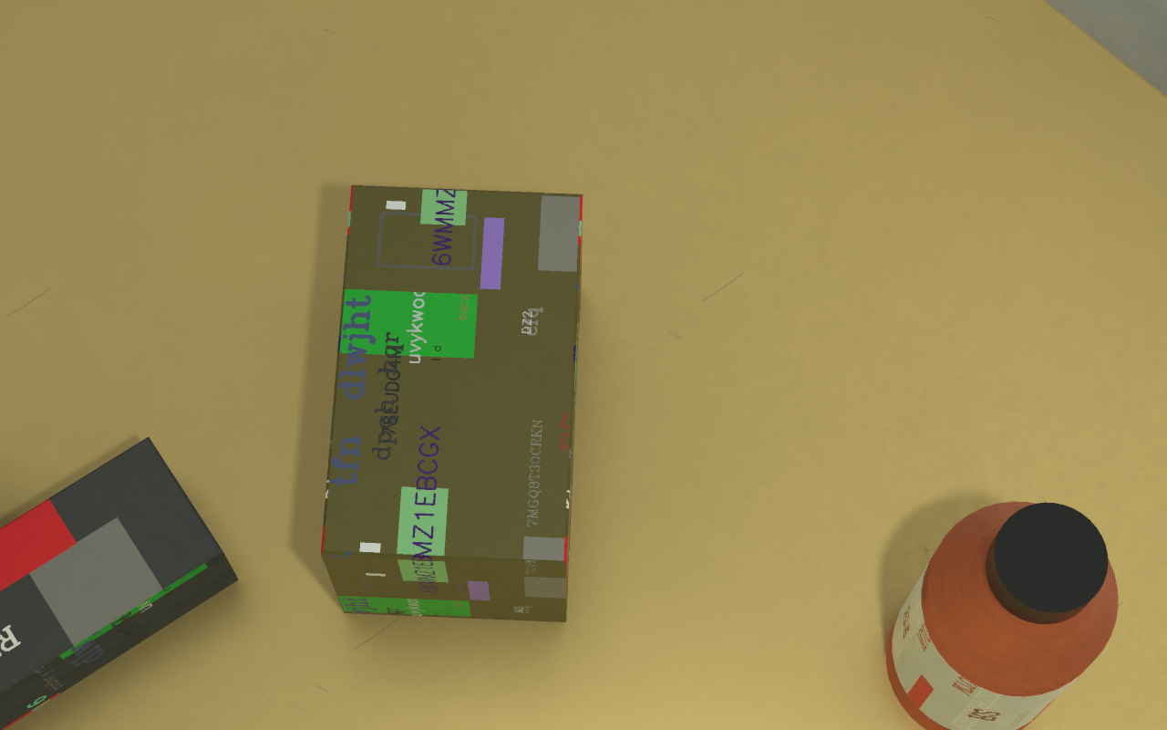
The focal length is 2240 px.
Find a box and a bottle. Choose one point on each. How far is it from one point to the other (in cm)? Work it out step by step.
Box: pixel (455, 404), depth: about 65.8 cm
Bottle: pixel (1003, 618), depth: about 60.2 cm
Gap across the image: about 16.1 cm
Depth gap = 65.8 - 60.2 = 5.6 cm
Distance = sqrt(gap across the image^2 + depth gap^2) = sqrt(16.1^2 + 5.6^2) = 17.0 cm
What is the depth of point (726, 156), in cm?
76.7
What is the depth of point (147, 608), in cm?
68.3
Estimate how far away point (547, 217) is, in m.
0.678
